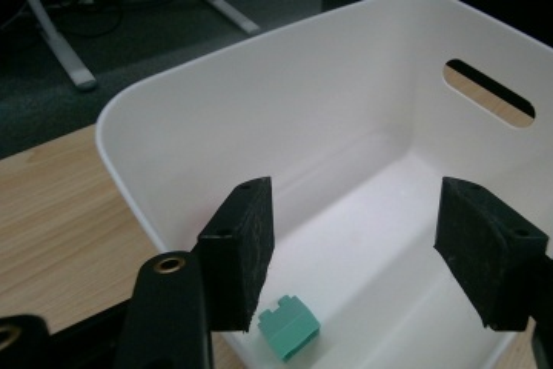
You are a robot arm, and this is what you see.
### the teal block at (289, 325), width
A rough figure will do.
0.03 m

